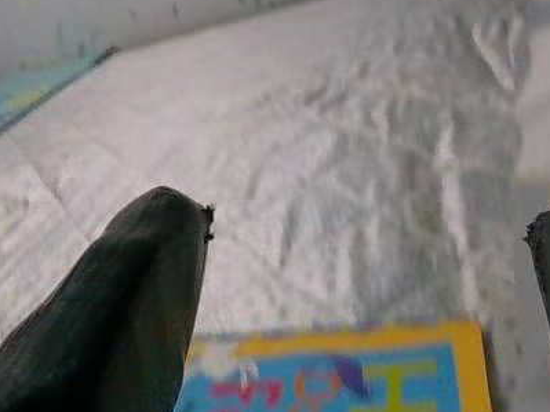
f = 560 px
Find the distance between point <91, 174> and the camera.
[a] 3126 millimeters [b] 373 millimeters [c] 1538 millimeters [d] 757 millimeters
[d]
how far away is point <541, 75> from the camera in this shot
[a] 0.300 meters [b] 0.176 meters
[a]
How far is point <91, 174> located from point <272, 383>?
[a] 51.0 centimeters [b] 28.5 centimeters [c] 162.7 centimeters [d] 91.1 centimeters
[a]
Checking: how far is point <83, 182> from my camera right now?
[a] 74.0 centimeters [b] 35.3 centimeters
[a]
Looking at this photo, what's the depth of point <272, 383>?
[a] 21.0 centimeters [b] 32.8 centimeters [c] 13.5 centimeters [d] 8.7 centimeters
[b]
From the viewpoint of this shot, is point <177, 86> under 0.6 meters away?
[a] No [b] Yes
[a]
